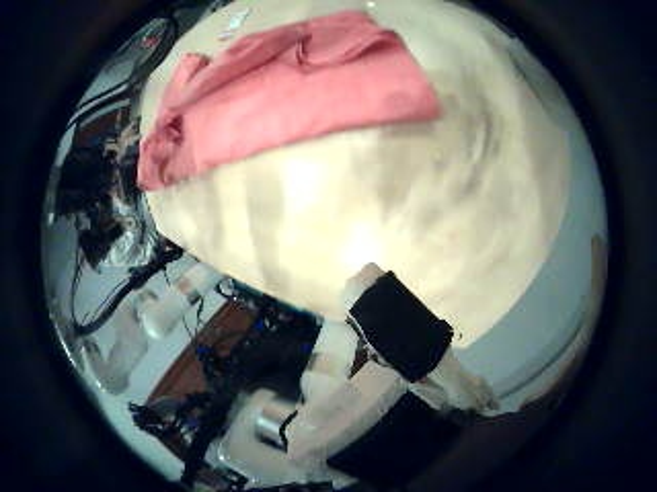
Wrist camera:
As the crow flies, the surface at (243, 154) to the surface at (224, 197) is 9.9 centimetres.
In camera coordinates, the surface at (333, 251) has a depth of 23.5 centimetres.
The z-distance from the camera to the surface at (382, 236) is 19.9 centimetres.
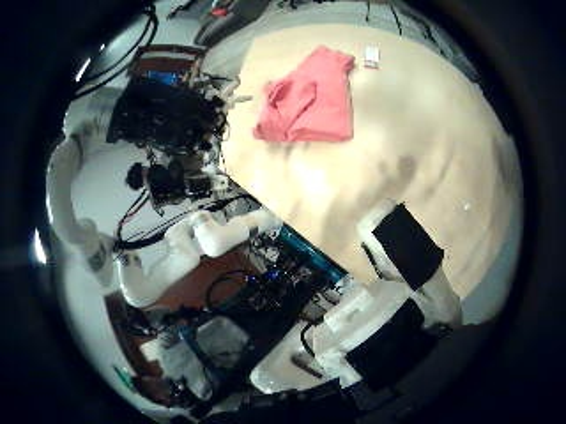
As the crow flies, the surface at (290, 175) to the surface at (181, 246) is 39.3 centimetres.
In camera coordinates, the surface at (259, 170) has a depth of 51.4 centimetres.
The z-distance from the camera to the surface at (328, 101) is 26.4 centimetres.
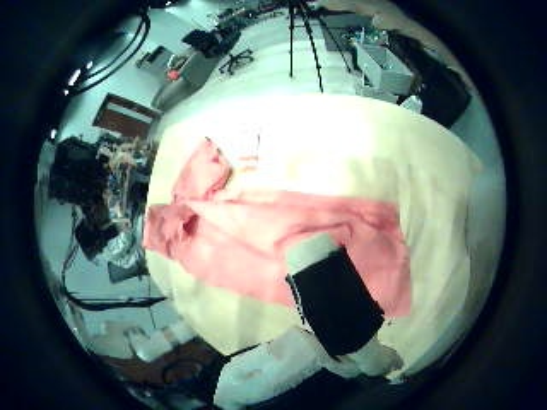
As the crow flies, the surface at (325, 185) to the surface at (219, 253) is 22.8 centimetres.
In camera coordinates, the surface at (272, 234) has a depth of 14.2 centimetres.
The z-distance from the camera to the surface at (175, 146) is 38.7 centimetres.
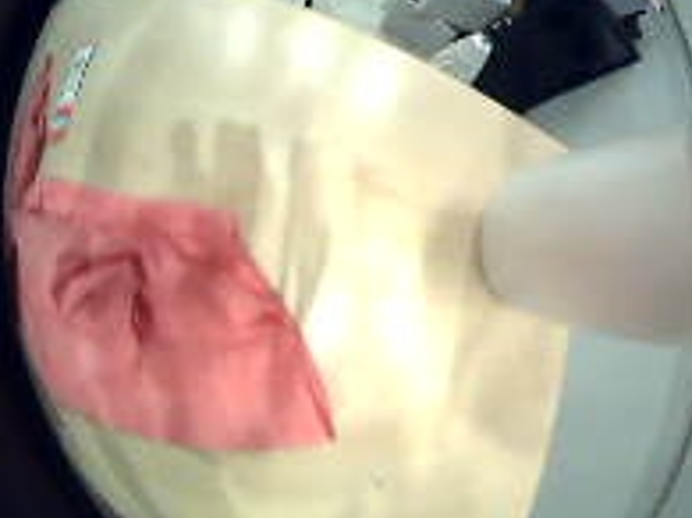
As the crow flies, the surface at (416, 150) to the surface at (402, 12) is 102.5 centimetres.
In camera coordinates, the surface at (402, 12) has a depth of 78.8 centimetres.
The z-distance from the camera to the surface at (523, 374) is 25.9 centimetres.
